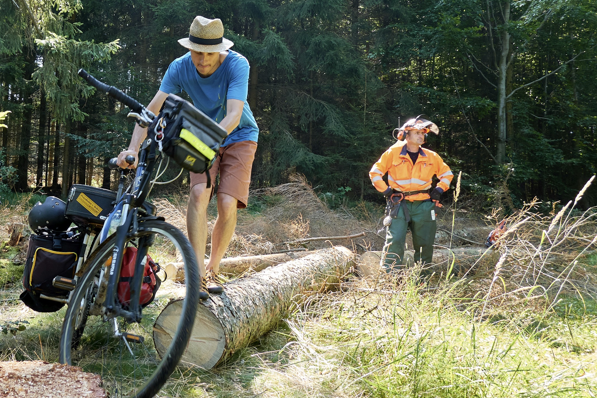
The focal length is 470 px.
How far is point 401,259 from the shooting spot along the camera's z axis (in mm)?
5484

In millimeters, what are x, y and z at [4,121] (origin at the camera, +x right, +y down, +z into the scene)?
(-11601, -3075, 18341)

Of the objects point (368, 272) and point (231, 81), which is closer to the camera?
point (231, 81)

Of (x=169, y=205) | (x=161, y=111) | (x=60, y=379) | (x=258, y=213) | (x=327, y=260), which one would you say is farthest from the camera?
(x=258, y=213)

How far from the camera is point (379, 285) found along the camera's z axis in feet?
12.8

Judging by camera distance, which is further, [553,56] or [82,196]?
[553,56]

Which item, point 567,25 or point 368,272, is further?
point 567,25

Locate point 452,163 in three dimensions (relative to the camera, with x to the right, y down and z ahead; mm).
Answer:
(5348, -1244, 16216)

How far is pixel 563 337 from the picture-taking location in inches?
132

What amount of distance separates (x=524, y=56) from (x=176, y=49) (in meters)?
14.0

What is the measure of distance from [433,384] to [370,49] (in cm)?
1642

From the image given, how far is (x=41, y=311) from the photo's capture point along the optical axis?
3068 millimetres

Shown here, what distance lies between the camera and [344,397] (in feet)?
8.67

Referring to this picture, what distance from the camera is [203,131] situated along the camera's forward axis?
7.73 feet

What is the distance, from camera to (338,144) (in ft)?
56.0

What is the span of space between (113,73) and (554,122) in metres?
16.3

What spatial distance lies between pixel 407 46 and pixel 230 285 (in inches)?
598

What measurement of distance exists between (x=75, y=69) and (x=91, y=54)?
549mm

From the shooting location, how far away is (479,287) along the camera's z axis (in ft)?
15.3

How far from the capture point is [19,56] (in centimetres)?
1734

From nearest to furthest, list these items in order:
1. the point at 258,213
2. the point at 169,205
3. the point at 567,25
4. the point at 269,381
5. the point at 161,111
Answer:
the point at 161,111, the point at 269,381, the point at 169,205, the point at 258,213, the point at 567,25

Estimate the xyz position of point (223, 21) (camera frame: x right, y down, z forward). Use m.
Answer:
(-2.59, -6.13, 16.11)

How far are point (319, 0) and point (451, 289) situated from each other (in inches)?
547
